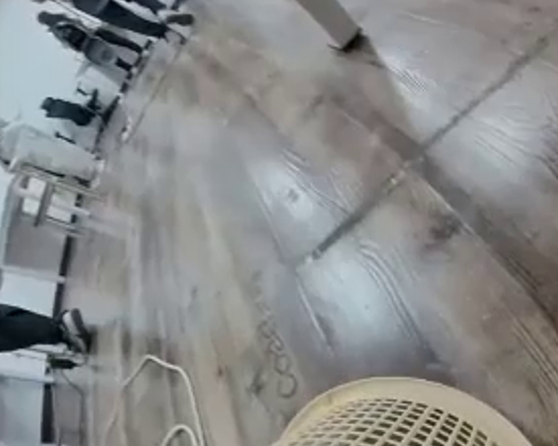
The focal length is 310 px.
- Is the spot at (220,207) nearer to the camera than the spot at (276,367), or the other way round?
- The spot at (276,367).
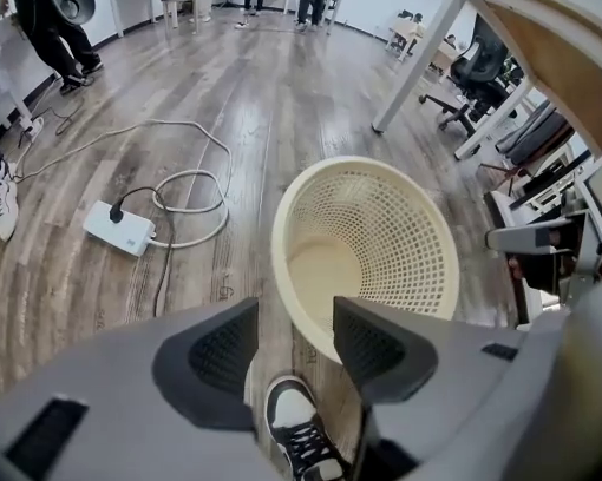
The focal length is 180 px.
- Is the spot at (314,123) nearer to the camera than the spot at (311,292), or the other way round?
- The spot at (311,292).
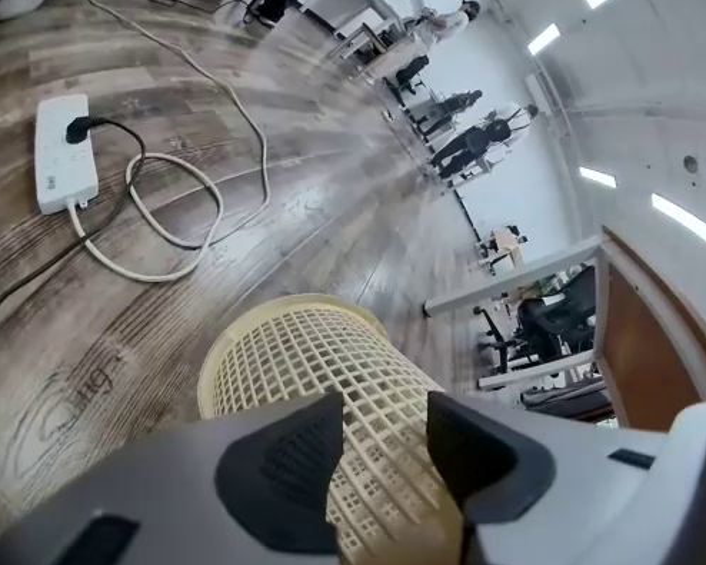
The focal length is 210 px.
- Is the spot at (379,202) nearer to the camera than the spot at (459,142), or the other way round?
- The spot at (379,202).
